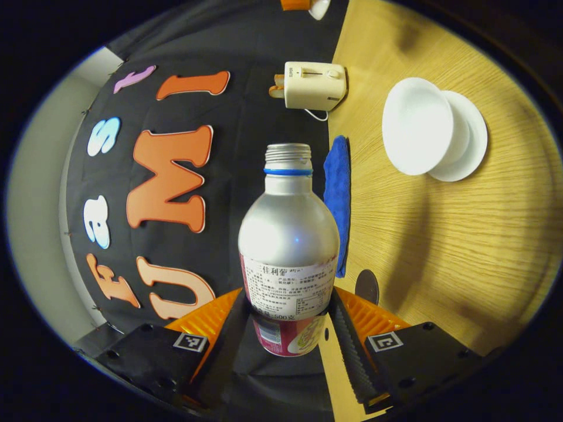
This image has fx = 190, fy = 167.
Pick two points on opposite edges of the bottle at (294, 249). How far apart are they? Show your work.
Actual span ≈ 5.4 cm
Opposite edges: (238, 249), (338, 249)
Span in the image = 338 − 238 = 100 px
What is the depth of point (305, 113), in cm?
50.8
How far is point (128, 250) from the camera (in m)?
0.500
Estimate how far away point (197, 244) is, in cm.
52.1
